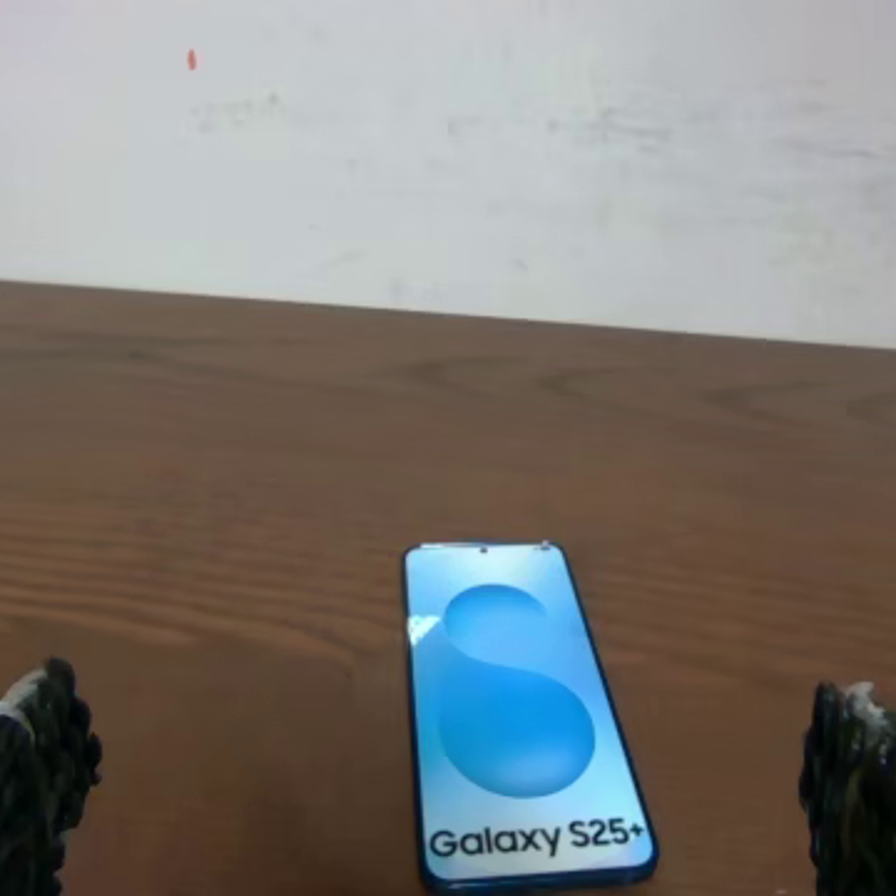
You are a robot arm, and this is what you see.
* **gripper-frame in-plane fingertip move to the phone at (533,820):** right by 1.0 in, down by 5.8 in
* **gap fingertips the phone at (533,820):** 7.3 in
